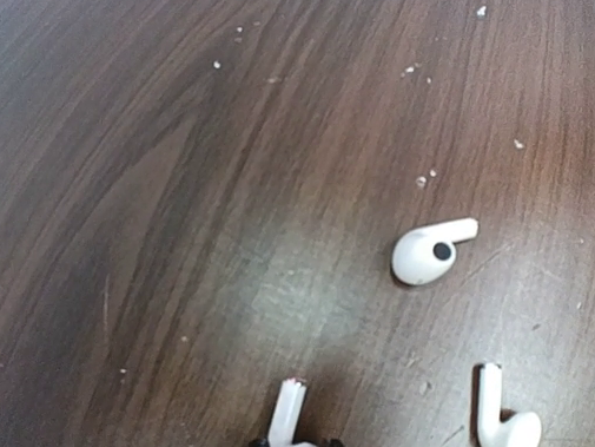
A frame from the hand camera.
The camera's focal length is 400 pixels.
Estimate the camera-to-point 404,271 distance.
10.6 centimeters

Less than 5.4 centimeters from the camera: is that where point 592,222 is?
no

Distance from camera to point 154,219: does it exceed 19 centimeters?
no

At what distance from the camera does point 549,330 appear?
10.5 centimeters

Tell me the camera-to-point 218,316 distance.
11.2 centimeters

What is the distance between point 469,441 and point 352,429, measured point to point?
3.5 centimeters

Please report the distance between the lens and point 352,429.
9.9 centimeters

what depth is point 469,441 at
9.5 centimeters

